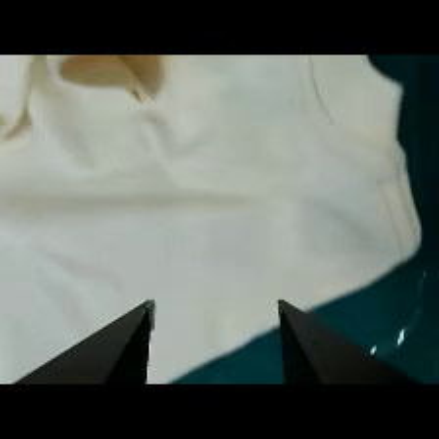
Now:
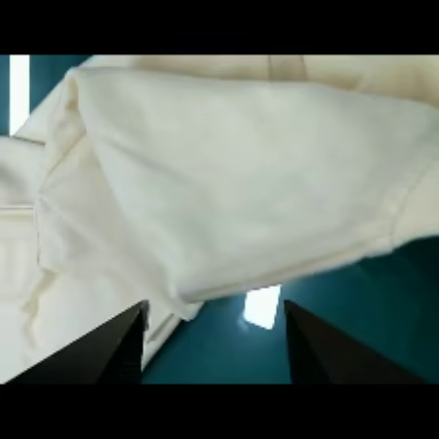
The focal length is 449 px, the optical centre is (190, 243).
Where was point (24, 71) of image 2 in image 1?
out of view
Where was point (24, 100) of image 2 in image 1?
out of view
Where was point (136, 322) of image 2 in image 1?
on the gripper
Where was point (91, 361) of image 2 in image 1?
on the gripper
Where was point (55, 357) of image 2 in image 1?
on the gripper
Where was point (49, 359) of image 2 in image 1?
on the gripper
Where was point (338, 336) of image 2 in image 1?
on the gripper
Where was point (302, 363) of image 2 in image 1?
on the gripper
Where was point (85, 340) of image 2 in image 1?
on the gripper
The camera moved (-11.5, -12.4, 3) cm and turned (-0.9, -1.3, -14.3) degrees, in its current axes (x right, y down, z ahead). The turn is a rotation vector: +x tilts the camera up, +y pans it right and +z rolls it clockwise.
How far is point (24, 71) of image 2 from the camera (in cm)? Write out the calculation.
In image 1: out of view, so can't triangulate
Depth ≈ 28.3 cm
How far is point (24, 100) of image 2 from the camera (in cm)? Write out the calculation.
In image 1: out of view, so can't triangulate
Depth ≈ 28.8 cm
